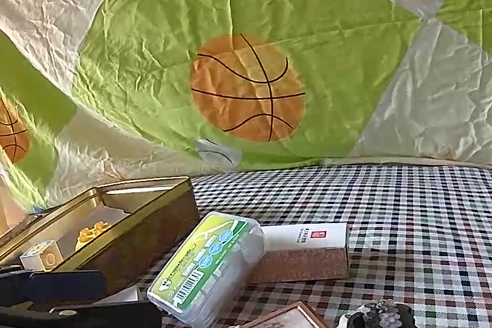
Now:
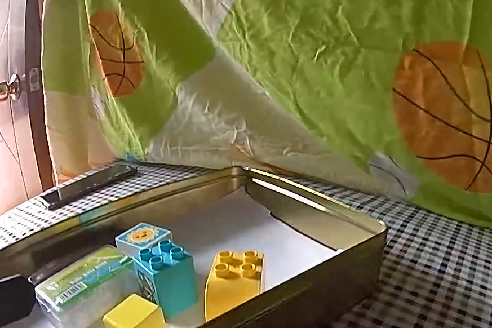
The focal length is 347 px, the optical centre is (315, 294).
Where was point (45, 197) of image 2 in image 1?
out of view
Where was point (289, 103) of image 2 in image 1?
[131, 127]
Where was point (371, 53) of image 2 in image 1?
[170, 69]
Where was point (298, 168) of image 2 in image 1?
[152, 173]
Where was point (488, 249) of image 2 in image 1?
[299, 179]
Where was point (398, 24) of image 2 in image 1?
[182, 39]
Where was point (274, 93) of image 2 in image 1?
[119, 123]
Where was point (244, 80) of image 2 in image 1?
[100, 120]
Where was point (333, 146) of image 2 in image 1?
[169, 147]
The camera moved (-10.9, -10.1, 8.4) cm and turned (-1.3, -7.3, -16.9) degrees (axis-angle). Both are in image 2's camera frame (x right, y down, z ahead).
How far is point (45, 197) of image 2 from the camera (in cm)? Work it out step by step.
Match in image 1: out of view, so can't triangulate
Estimated depth ≈ 39.4 cm
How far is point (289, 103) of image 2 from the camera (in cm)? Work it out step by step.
Match in image 1: (131, 127)
Lens distortion: too large to triangulate
Estimated depth ≈ 37.2 cm
